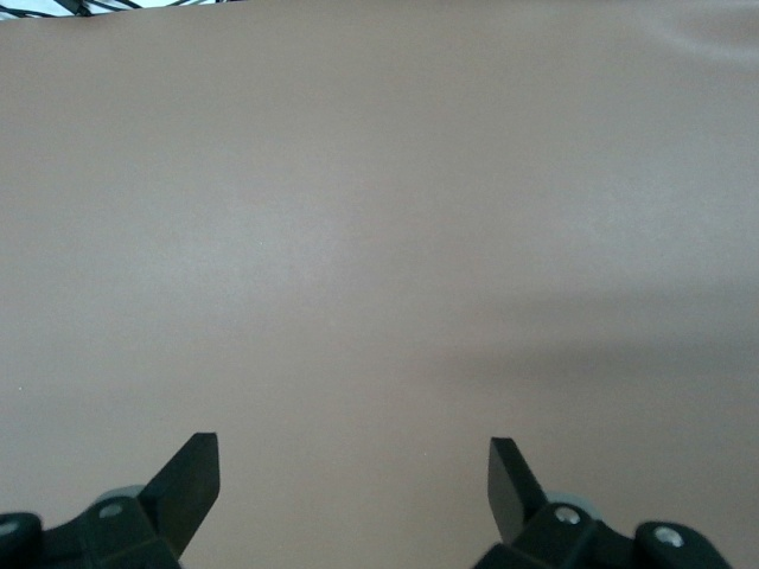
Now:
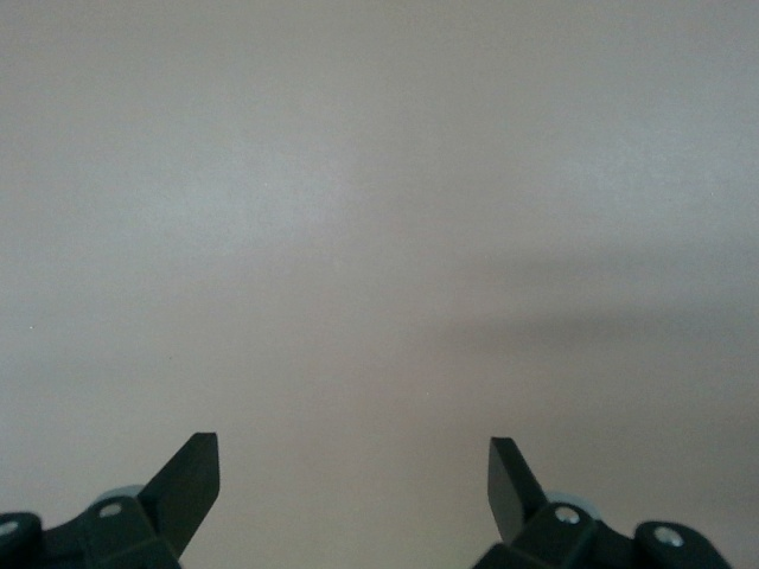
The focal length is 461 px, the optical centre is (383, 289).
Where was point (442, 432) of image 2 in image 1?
[442, 495]
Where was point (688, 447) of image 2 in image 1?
[699, 509]
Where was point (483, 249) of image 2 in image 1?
[478, 306]
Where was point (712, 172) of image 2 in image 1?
[701, 228]
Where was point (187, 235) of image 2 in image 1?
[182, 294]
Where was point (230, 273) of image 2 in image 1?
[224, 331]
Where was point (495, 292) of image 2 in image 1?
[491, 348]
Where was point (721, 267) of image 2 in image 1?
[718, 321]
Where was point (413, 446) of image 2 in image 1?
[411, 510]
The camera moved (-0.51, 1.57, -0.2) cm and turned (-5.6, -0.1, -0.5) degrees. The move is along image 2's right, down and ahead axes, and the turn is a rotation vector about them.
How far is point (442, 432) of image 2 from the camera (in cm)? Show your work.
Match in image 1: (442, 495)
Lens distortion: small
With the camera's turn undone = (442, 495) rotated by (5.6, 0.1, 0.5) degrees = (439, 444)
Parallax in y = 444 − 432 = 12 px
Pixels from centre = 444 − 289 = 155 px
Depth = (focal length × move down − pixels from centre × move ahead) / parallax = (461 × 1.57 − 155 × (-0.2)) / 12 = (723.77 − (-31)) / 12 = 754.77 / 12 = 62.9 cm
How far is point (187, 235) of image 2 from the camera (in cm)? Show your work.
Match in image 1: (182, 294)
Lens distortion: small
With the camera's turn undone = (182, 294) rotated by (5.6, 0.1, 0.5) degrees = (182, 247)
Parallax in y = 247 − 235 = 12 px
Pixels from centre = 247 − 289 = -42 px
Depth = (focal length × move down − pixels from centre × move ahead) / parallax = (461 × 1.57 − (-42) × (-0.2)) / 12 = (723.77 − 8.4) / 12 = 715.37 / 12 = 59.6 cm
